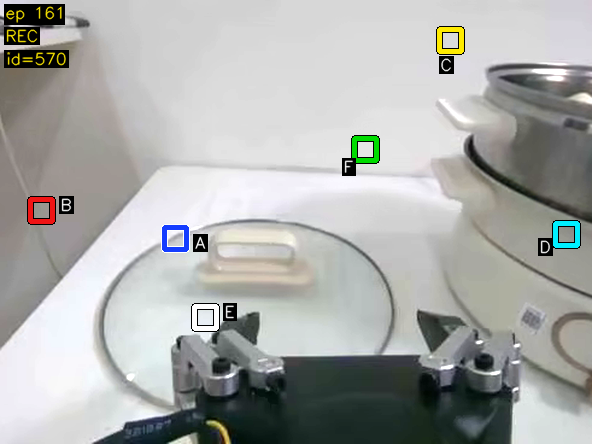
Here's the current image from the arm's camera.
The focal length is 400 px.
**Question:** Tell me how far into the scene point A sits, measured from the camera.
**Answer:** Maybe 49.3 cm.

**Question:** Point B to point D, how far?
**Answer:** Around 82.1 cm.

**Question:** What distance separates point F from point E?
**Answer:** It's about 42.4 cm.

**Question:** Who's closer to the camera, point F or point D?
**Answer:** Point D is closer to the camera.

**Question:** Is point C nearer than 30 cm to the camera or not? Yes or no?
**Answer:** No.

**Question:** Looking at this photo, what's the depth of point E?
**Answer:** 37.5 cm from the camera.

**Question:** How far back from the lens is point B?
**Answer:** Somewhere near 75.5 cm.

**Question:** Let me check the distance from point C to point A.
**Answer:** About 49.4 cm apart.

